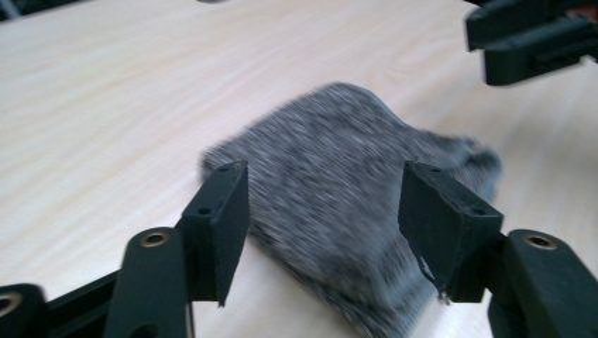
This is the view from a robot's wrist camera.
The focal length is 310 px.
The spot at (203,142) is further than the spot at (268,188) by how much?
(A) 2.1 cm
(B) 5.4 cm
(C) 3.3 cm
(D) 8.7 cm
B
How far away does the towel at (339,162) sit from the point where this was shot?
(A) 53.8 cm
(B) 32.2 cm
(C) 19.3 cm
C
Distance of the spot at (387,20) from the lens?
(A) 55.4 cm
(B) 37.6 cm
B
What depth does the camera see the spot at (526,224) at?
(A) 19.8 cm
(B) 42.0 cm
A
Tell me the distance from the viewpoint to the spot at (144,299).
(A) 3.3 cm
(B) 2.1 cm
(C) 5.2 cm
C
Estimate the distance that separates the towel at (339,162) and the spot at (203,142).
(A) 6.5 cm
(B) 27.1 cm
(C) 10.5 cm
(D) 16.8 cm
C
